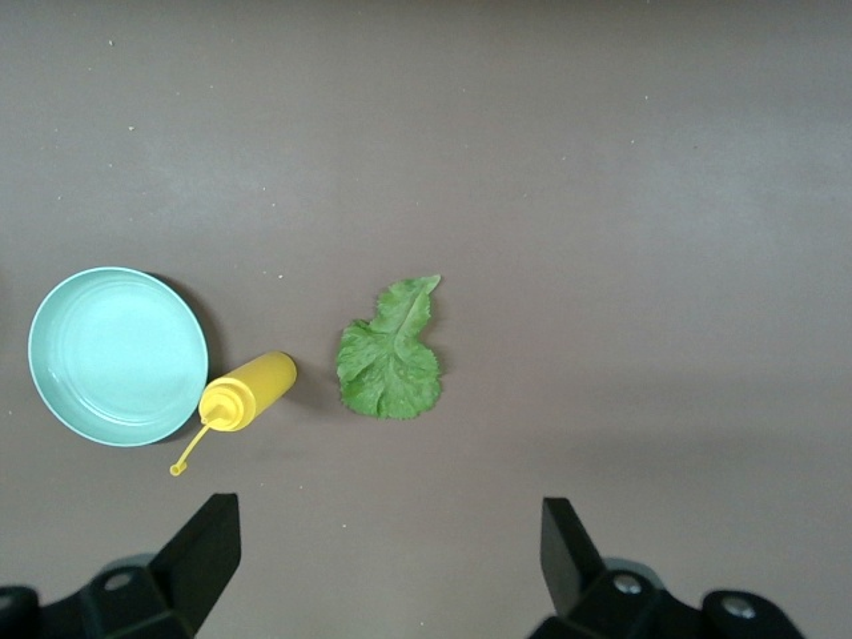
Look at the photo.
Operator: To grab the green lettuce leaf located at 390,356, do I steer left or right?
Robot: left
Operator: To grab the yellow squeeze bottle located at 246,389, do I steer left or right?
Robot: left
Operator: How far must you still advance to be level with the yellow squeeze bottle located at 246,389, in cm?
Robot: 27.4 centimeters
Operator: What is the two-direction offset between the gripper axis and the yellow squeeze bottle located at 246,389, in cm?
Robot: left 14.2 centimeters, down 3.0 centimeters
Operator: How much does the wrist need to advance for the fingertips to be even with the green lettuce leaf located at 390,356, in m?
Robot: 0.392 meters
